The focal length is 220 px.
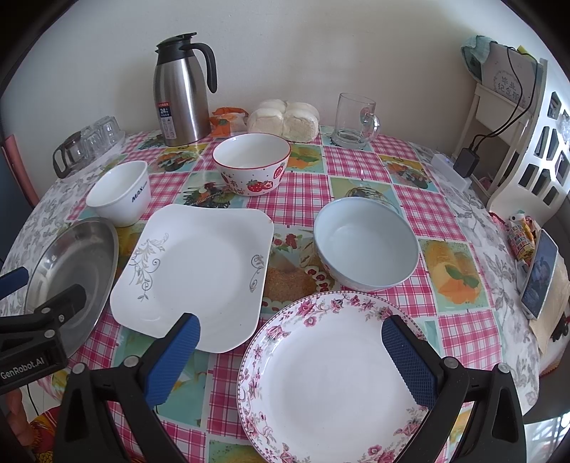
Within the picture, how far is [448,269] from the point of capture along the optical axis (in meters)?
0.252

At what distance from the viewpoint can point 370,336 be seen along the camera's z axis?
195mm

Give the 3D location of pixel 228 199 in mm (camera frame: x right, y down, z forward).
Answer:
(-91, -76, 311)

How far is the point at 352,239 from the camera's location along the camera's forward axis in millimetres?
242

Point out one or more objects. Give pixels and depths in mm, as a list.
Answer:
- pale blue bowl (367,245): 240 mm
- square plate (200,274): 227 mm
- floral plate (331,384): 168 mm

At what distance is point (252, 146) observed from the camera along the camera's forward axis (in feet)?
1.076

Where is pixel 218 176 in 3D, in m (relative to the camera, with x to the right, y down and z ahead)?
(-0.121, -0.127, 0.344)

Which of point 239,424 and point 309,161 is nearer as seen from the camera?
point 239,424

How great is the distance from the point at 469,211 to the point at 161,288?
55.7 cm

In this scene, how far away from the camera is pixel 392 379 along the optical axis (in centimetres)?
16.8

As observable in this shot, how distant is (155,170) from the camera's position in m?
0.361

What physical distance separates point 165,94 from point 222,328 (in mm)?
479

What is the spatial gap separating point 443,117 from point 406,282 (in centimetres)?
58.9

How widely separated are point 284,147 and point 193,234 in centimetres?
18.2

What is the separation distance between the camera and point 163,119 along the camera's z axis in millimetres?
369

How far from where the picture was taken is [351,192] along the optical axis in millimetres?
332

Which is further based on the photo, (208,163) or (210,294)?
(208,163)

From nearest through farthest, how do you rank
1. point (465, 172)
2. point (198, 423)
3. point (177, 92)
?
point (198, 423) < point (177, 92) < point (465, 172)
